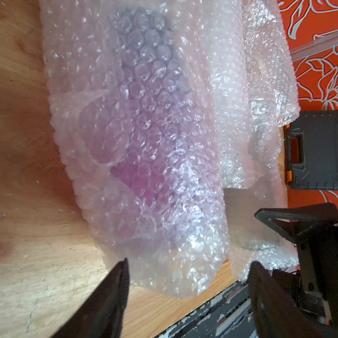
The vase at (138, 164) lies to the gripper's left.
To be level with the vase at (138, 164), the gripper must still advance 42 millimetres.
